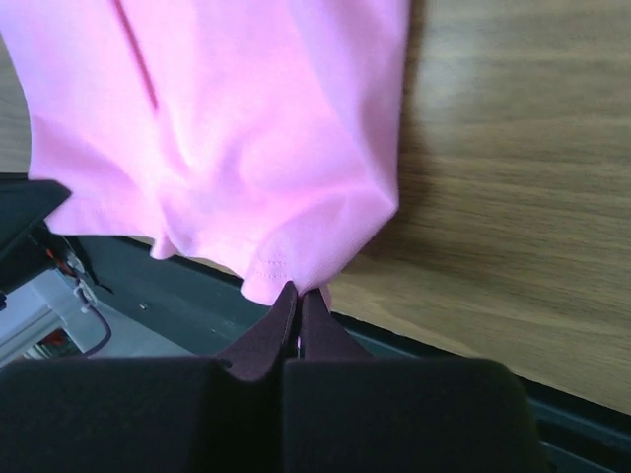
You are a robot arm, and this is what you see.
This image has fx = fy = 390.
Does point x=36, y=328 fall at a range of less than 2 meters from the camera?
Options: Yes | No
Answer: Yes
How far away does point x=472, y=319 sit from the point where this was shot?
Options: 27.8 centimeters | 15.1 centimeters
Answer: 15.1 centimeters
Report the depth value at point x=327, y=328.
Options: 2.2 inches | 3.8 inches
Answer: 3.8 inches
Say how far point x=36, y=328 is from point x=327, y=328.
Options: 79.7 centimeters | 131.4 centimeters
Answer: 79.7 centimeters
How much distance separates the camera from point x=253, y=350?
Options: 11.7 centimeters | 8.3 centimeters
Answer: 8.3 centimeters
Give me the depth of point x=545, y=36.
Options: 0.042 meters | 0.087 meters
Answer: 0.087 meters
